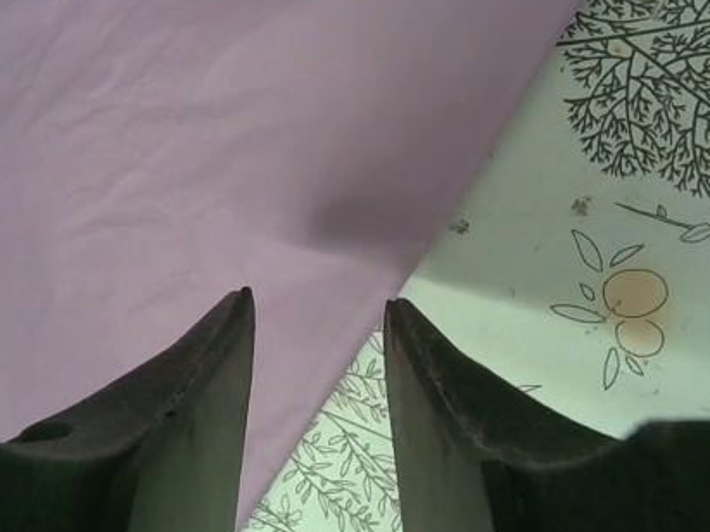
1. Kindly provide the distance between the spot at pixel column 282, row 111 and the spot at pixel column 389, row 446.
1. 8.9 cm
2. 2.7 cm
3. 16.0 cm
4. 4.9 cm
1
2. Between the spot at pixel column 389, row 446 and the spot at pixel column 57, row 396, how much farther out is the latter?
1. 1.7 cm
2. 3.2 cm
2
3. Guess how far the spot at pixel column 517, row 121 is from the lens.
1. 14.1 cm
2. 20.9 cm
1
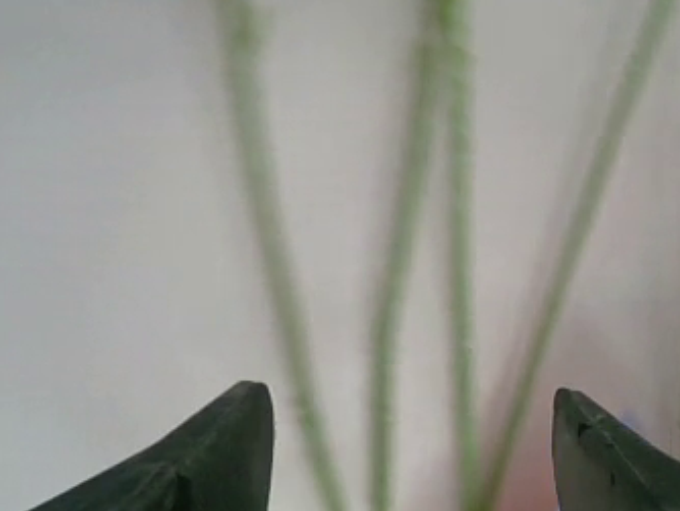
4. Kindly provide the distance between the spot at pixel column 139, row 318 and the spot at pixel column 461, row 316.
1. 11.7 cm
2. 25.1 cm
1
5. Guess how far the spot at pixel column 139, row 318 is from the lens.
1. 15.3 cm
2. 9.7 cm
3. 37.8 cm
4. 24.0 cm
4
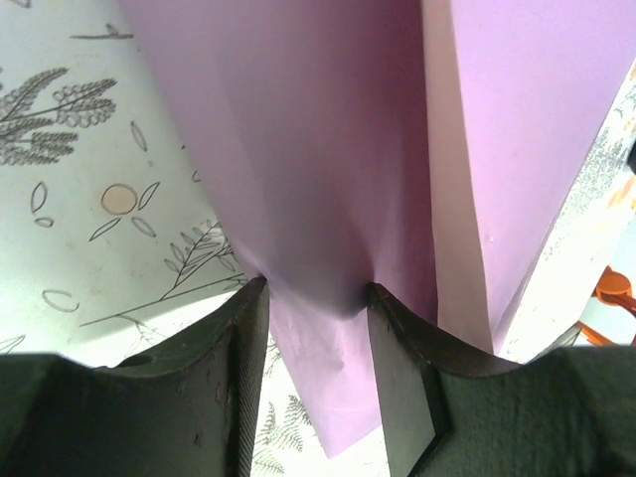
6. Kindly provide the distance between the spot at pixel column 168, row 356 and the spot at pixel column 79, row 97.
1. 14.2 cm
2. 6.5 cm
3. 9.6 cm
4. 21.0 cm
2
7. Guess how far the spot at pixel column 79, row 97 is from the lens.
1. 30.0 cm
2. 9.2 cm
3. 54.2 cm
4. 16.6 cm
2
